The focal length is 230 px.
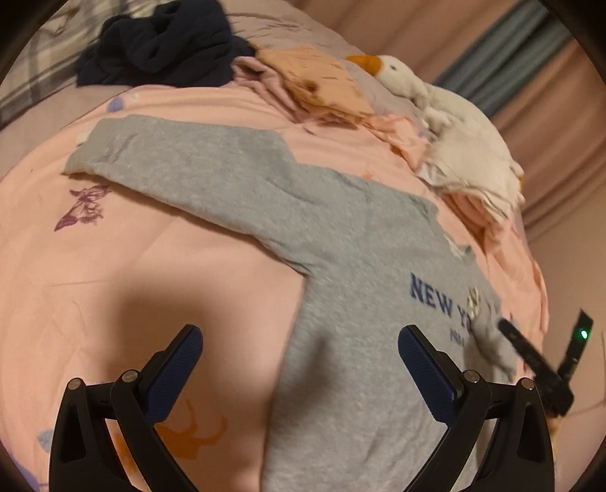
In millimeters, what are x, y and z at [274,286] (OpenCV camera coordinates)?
(-21, 20, 175)

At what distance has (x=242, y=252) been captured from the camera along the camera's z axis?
0.175m

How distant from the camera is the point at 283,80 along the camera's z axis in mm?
274

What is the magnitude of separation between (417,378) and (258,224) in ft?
0.510

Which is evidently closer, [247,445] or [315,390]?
[247,445]

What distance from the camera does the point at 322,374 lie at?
155mm

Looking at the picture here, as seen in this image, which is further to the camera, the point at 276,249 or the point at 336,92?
the point at 336,92

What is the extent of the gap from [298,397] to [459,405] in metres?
0.112

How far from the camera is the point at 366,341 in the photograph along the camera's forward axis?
7.27 inches

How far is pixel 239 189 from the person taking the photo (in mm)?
199

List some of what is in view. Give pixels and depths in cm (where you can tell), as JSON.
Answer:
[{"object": "grey sweater", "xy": [341, 265], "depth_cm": 20.9}, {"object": "white plush goose", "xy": [436, 98], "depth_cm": 58.6}, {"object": "dark navy garment", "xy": [163, 49]}, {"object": "pink bedspread", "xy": [133, 273], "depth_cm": 12.8}]

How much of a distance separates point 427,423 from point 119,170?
360mm

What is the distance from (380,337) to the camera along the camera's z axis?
0.634 feet

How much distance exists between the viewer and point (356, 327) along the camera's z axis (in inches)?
7.36

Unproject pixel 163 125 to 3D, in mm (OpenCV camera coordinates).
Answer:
(-149, -144, 187)

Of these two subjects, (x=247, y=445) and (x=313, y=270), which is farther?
(x=313, y=270)

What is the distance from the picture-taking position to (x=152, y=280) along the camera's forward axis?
133 millimetres

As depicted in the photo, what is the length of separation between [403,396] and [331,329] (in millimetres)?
98
